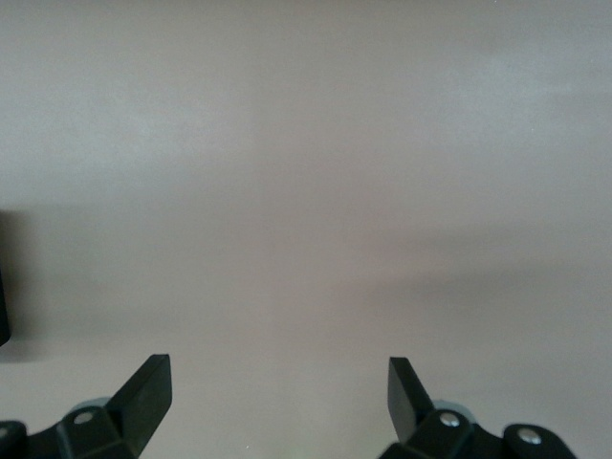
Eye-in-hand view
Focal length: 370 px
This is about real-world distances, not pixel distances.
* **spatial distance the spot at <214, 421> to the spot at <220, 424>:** 0.4 inches
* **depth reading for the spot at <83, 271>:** 23.5 inches
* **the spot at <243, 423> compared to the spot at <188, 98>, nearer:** the spot at <188, 98>
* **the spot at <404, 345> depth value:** 24.5 inches
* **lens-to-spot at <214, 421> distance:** 25.3 inches
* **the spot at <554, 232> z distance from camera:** 23.4 inches
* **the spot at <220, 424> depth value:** 25.4 inches
